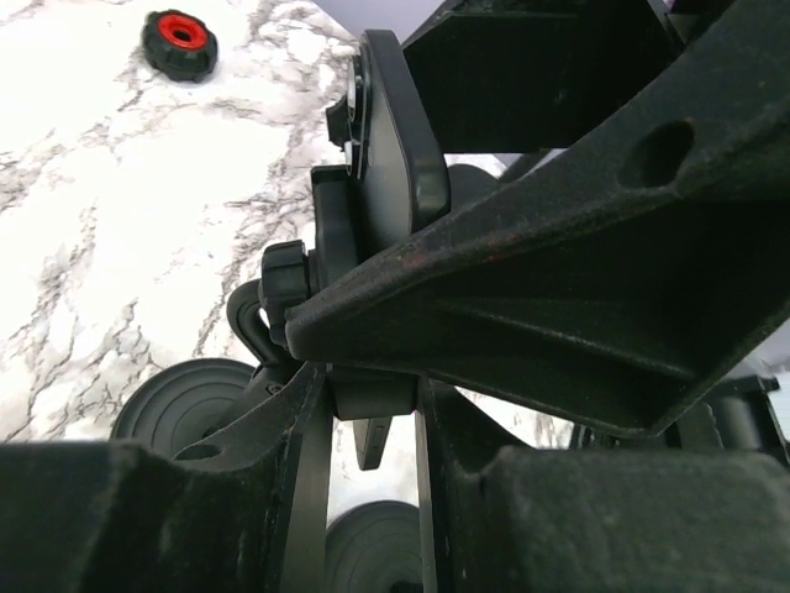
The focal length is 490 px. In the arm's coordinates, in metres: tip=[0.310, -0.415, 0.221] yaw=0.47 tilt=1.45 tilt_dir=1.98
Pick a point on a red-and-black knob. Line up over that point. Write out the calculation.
Red-and-black knob: at (179, 46)
Where the gripper would land: (238, 482)
Error right in the picture: about -0.112 m
Error up in the picture: about 0.316 m
Picture right, in the arm's axes = (cos(yaw), sin(yaw)) = (cos(0.47), sin(0.47)) = (0.892, 0.453)
Picture up, in the arm's axes = (-sin(yaw), cos(yaw)) = (-0.453, 0.892)
Move = error right * picture right + error up * picture up = -0.112 * (0.892, 0.453) + 0.316 * (-0.453, 0.892) = (-0.243, 0.231) m
Target = tip + move = (0.310, -0.415) + (-0.243, 0.231) = (0.067, -0.184) m
Length of the move = sqrt((-0.243)^2 + 0.231^2) = 0.335 m
Already lined up (within 0.02 m)? 0.335 >= 0.02, so no
